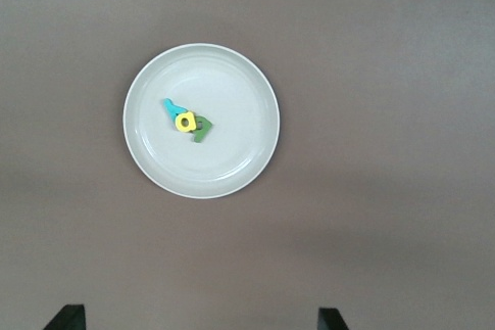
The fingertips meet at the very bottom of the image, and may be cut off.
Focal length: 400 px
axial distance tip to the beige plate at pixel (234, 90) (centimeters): 36
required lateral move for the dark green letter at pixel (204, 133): left
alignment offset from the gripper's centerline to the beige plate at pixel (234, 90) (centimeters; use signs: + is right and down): (2, -12)
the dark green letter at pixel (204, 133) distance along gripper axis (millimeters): 368
